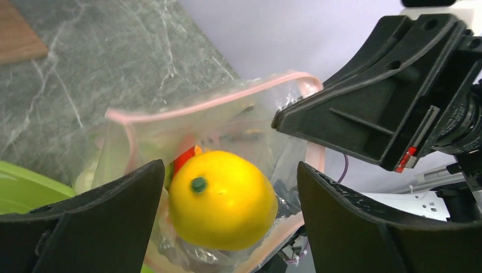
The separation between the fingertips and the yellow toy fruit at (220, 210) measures 1.0 in.
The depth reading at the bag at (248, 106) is 6.2 in.
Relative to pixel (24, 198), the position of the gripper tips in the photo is higher.
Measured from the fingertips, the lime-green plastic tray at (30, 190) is 9.4 in away.
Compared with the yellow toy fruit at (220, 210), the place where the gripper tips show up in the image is higher.
